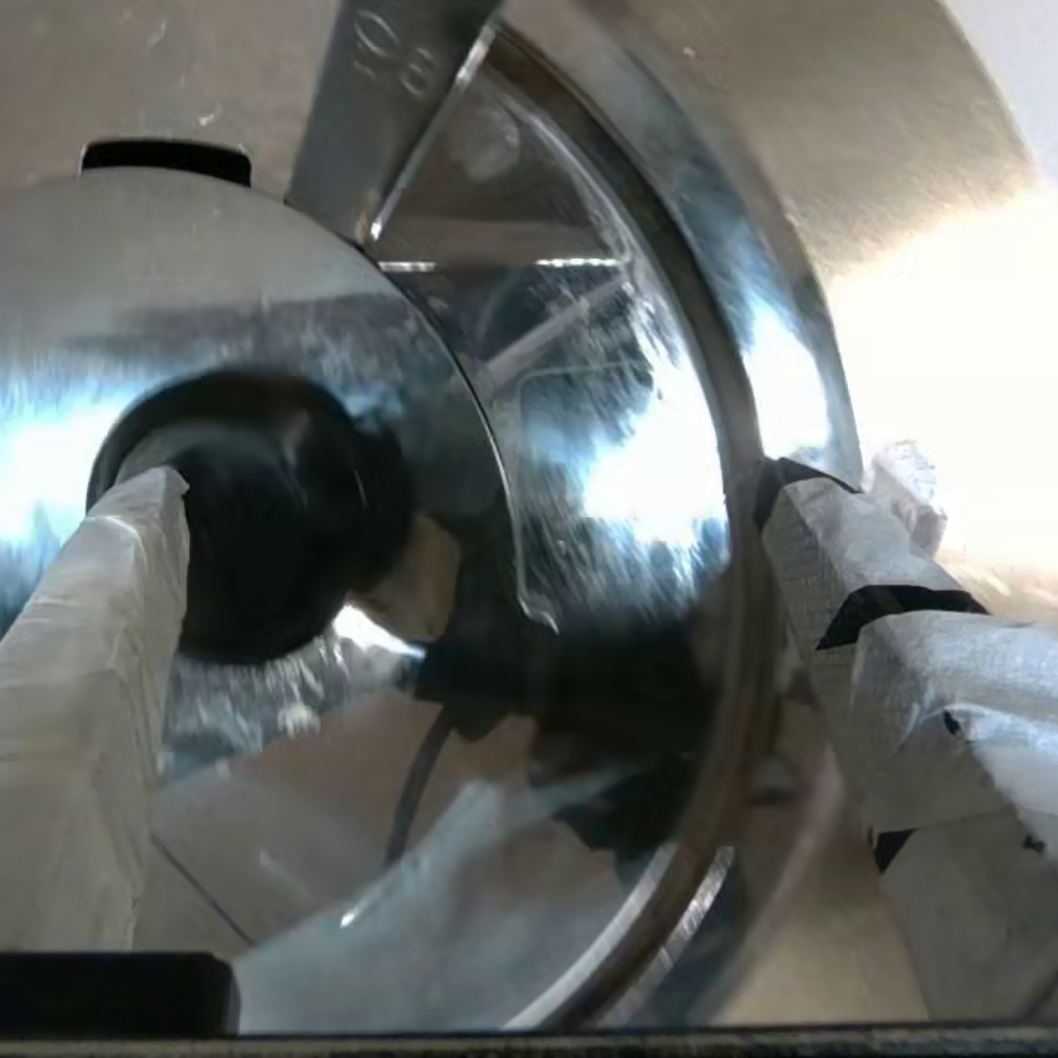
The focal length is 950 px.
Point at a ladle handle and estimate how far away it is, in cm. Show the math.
Pixel: (387, 88)
Endpoints: (323, 62), (429, 122)
Size in the image = √((429 − 323)² + (122 − 62)²) = 122 px
True size ≈ 1.9 cm
Depth = focal length × true size / size in the image = 950 × 1.9 / 122 = 14.8 cm
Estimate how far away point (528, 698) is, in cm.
11.6
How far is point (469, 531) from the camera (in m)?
0.119
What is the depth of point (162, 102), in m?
0.153
